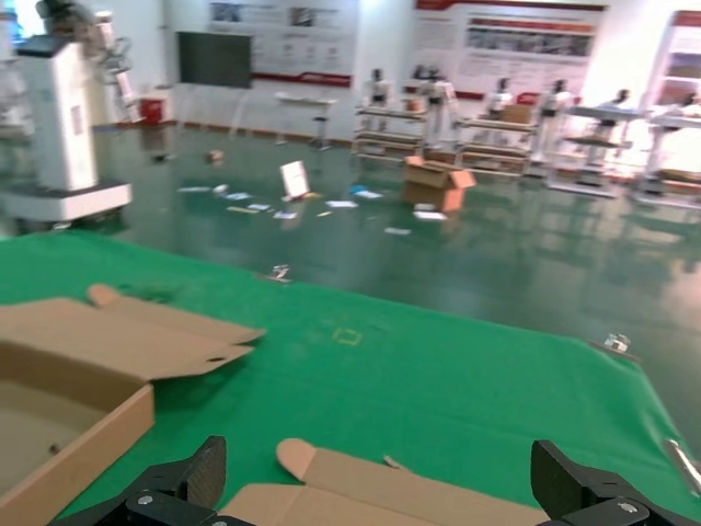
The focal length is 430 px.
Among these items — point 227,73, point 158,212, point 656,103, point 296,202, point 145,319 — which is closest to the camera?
point 145,319

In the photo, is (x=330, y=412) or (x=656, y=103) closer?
(x=330, y=412)

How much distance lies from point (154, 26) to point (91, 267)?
7.32 m

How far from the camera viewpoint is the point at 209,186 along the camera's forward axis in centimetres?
460.9

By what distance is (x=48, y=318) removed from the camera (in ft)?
1.86

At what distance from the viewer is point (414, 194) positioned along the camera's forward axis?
4.53 meters

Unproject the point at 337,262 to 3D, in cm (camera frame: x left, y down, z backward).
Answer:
(10.6, -2.5, -304.7)

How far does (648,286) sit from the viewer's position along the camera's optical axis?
3135 mm

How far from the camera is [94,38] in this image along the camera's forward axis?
9.219 ft

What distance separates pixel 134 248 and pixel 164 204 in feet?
10.71

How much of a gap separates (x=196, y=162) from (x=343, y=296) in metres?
5.46

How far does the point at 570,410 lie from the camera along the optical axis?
1.784ft

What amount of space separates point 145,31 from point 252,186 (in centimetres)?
379.5

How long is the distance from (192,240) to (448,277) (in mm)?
1879

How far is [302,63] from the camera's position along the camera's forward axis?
621.6cm

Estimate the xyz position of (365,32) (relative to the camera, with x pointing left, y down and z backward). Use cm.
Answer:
(-17.1, -321.8, -587.4)

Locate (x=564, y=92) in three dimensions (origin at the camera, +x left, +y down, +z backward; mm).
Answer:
(-2646, -2167, -5317)

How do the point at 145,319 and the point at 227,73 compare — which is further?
the point at 227,73

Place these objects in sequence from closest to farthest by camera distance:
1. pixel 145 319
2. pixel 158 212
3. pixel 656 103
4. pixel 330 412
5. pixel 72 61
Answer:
pixel 330 412, pixel 145 319, pixel 72 61, pixel 158 212, pixel 656 103

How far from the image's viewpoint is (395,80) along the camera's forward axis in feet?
19.50

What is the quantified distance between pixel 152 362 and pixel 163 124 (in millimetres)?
7854

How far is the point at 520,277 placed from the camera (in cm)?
307.8
